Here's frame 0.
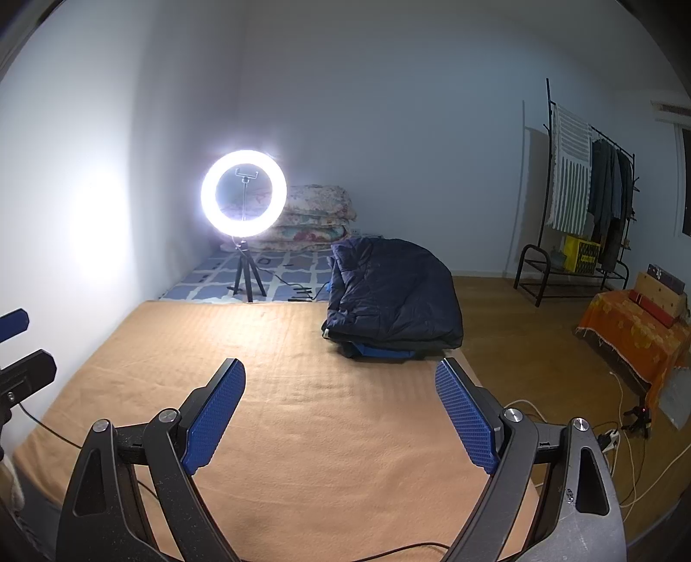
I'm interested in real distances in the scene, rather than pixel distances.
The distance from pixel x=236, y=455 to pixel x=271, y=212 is 64 centimetres.
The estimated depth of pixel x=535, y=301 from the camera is 152 centimetres.
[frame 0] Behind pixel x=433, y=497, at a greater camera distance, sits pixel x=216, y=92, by 78 centimetres.
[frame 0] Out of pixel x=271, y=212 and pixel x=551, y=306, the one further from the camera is pixel x=551, y=306.
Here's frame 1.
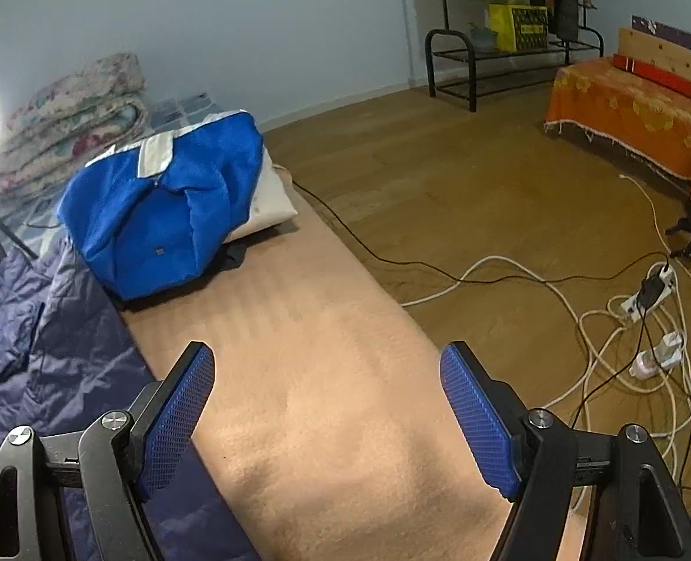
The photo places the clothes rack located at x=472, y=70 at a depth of 134 centimetres.
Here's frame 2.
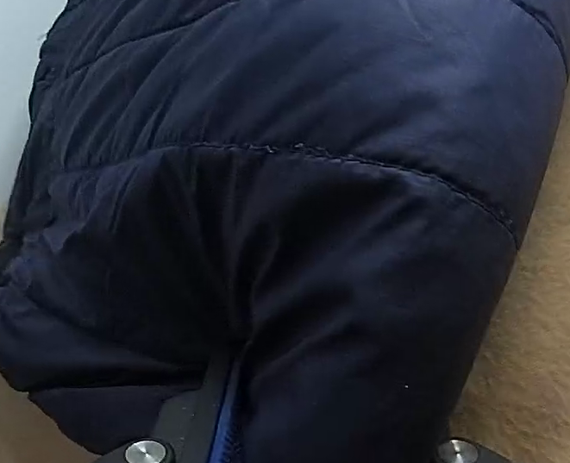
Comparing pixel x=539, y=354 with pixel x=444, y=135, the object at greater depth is pixel x=539, y=354.
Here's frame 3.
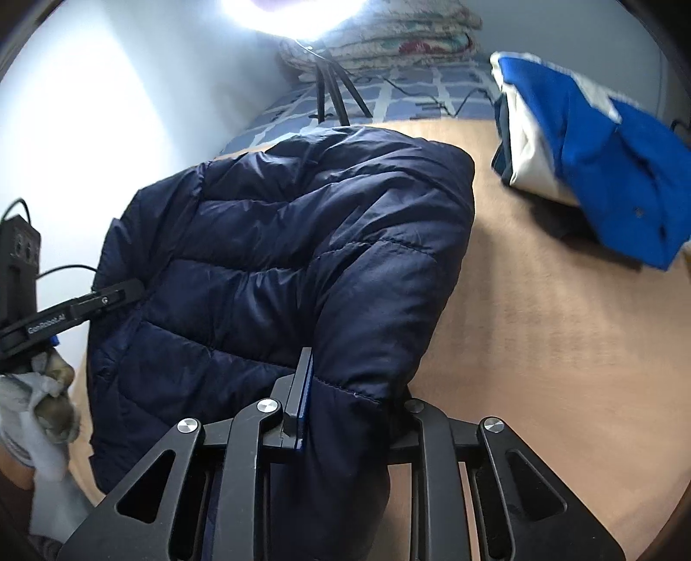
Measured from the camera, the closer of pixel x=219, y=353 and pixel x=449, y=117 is pixel x=219, y=353.
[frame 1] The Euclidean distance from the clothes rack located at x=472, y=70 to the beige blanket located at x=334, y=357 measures 155 centimetres.
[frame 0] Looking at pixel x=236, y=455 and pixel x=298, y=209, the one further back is pixel x=298, y=209.
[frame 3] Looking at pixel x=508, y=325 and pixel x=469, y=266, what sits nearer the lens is pixel x=508, y=325.
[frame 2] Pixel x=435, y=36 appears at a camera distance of 9 centimetres.
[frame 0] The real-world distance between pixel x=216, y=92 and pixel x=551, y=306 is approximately 256 centimetres.
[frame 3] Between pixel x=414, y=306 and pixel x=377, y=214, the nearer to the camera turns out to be pixel x=414, y=306.
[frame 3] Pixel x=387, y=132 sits 17 centimetres from the camera.
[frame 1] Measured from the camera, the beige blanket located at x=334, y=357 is 31 centimetres away.
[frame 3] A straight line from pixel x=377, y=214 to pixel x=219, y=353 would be 13 centimetres long.
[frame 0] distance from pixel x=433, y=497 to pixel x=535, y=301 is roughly 177 centimetres
